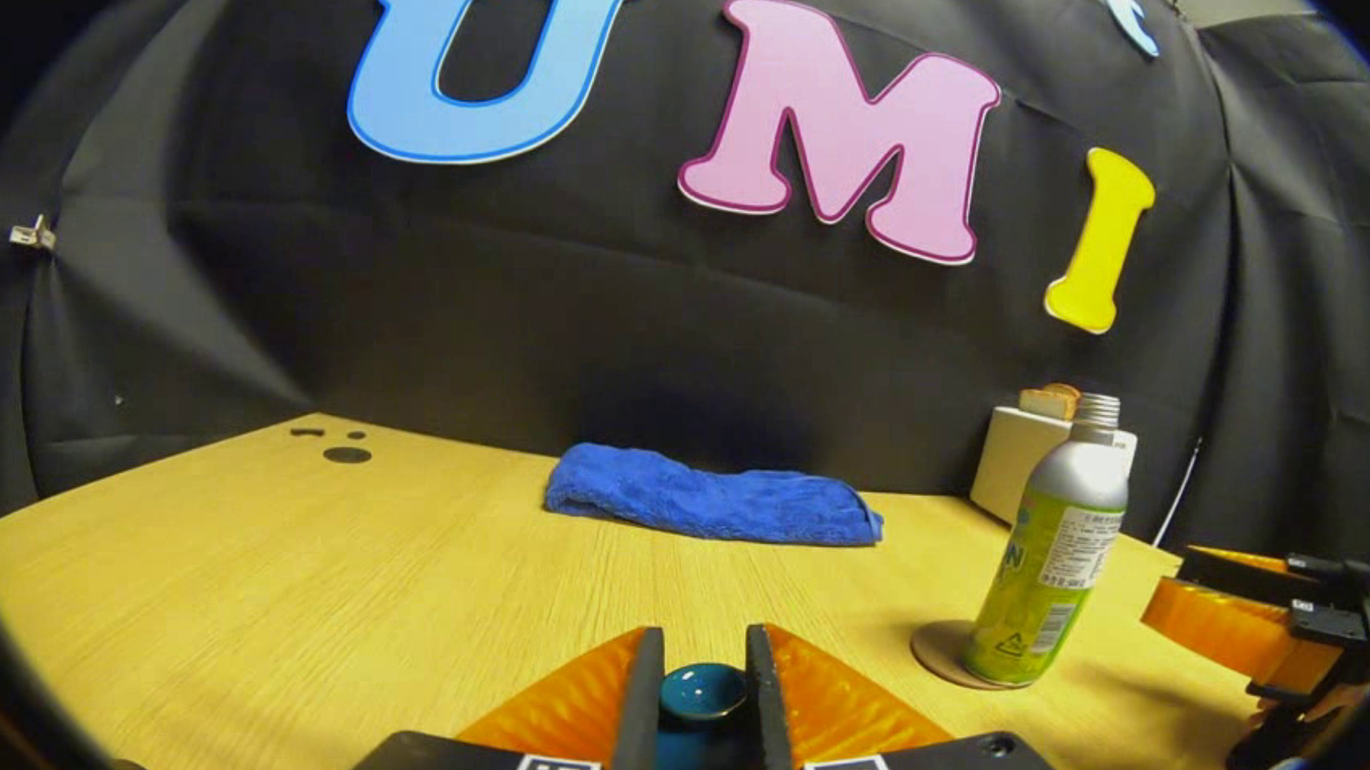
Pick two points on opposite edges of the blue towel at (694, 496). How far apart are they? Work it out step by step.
True span ≈ 32.3 cm
Edges: (550, 475), (881, 524)
Span in pixels = √((881 − 550)² + (524 − 475)²) = 335 px
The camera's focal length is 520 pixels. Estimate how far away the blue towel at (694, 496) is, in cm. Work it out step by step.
Depth = focal length × true span / span in pixels = 520 × 32.3 / 335 = 50.1 cm
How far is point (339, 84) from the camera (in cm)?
37.2
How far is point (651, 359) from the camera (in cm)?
56.2
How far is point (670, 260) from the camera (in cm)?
52.6
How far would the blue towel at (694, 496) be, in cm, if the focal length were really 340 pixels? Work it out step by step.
Depth = focal length × true span / span in pixels = 340 × 32.3 / 335 = 32.8 cm
